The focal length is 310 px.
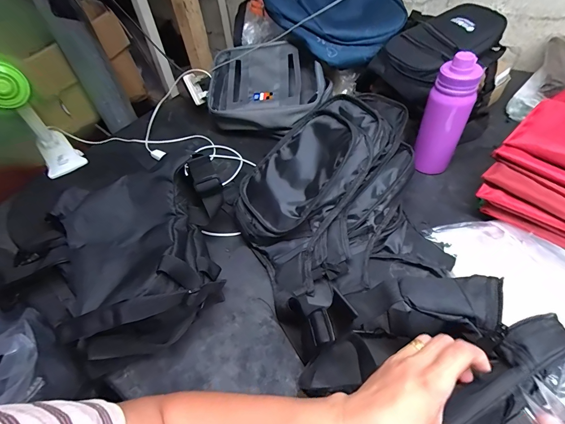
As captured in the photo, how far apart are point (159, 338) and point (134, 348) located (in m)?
0.036

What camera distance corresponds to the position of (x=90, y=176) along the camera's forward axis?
73.2 cm

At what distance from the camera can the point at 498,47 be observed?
66.3 centimetres

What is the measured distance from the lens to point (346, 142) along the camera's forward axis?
49.9 cm

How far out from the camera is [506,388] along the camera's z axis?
0.266 metres

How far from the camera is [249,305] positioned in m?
0.505

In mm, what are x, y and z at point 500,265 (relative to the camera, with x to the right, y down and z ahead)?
(352, 87, 499)

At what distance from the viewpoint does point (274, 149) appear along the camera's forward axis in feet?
1.926

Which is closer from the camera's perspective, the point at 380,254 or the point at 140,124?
the point at 380,254

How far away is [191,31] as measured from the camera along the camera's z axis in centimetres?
112.8

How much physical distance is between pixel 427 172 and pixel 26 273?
2.541 feet

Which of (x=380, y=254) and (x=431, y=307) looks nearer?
(x=431, y=307)

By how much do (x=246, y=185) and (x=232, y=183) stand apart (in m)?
0.114

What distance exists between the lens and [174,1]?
1.051 meters

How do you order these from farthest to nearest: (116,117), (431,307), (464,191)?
1. (116,117)
2. (464,191)
3. (431,307)

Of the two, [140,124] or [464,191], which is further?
[140,124]

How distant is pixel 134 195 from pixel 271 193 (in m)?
0.232

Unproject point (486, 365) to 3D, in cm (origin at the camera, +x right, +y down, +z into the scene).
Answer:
(17.6, 13.3, 26.6)

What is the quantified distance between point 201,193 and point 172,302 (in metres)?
0.200

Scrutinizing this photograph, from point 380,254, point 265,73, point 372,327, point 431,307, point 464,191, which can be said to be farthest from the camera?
point 265,73

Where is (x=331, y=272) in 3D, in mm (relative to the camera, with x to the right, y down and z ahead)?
(81, 99, 508)

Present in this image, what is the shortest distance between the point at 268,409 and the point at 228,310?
0.223 m

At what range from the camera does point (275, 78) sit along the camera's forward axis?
78.9 cm
